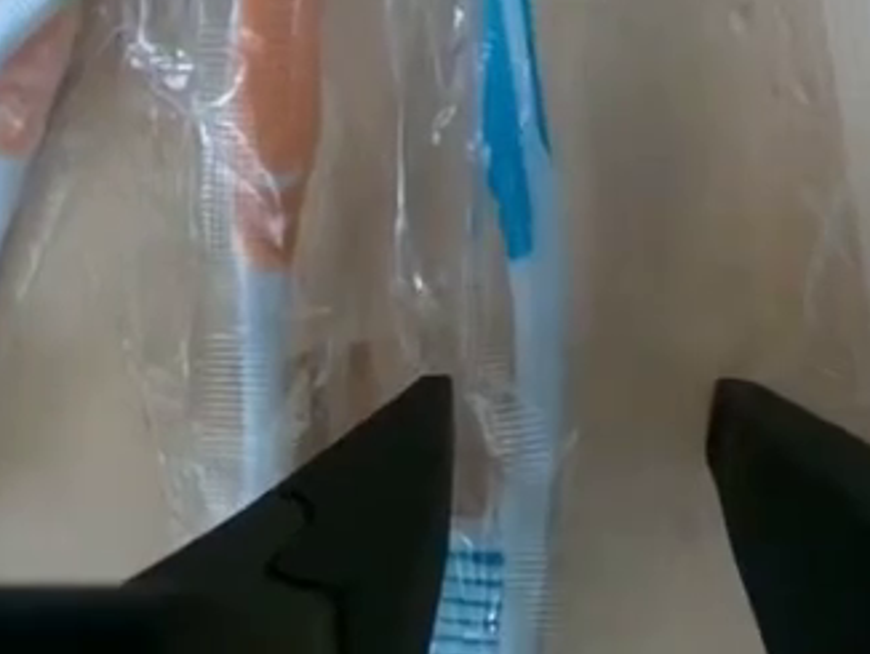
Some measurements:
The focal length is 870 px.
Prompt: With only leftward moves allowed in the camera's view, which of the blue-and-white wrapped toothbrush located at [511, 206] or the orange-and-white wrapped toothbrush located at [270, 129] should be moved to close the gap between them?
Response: the blue-and-white wrapped toothbrush

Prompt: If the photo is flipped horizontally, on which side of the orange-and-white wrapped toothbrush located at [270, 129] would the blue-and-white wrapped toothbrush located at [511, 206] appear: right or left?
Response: left

